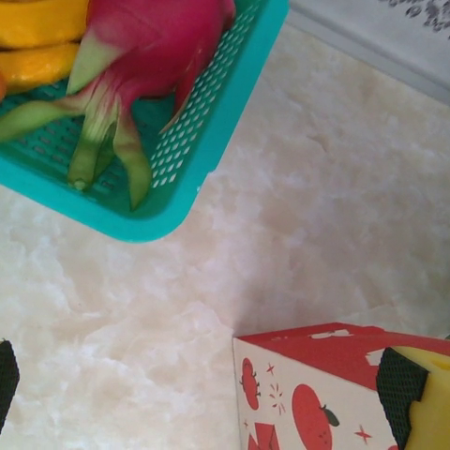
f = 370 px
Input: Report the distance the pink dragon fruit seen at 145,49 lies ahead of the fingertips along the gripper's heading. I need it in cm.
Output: 19.8cm
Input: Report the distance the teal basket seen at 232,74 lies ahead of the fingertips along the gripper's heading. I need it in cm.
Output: 18.7cm
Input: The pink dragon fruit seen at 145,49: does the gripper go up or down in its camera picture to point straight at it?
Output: up
